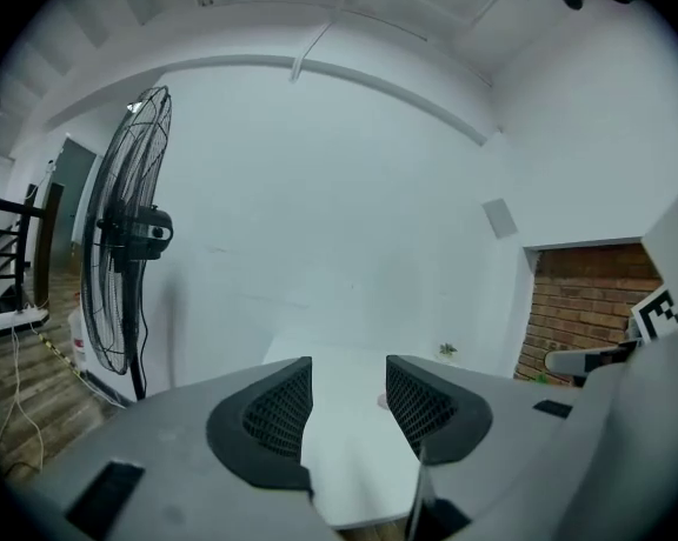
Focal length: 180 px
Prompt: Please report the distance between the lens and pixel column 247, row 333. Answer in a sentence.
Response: Pixel column 247, row 333 appears at a camera distance of 61.8 cm.

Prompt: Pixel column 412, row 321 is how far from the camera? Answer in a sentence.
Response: In this image, the depth of pixel column 412, row 321 is roughly 73.5 cm.

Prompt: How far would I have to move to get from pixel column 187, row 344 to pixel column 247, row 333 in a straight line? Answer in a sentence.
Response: A straight line from pixel column 187, row 344 to pixel column 247, row 333 would be 27.7 cm long.

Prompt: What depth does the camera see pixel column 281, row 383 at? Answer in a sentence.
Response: From the lens, pixel column 281, row 383 is about 7.7 cm away.

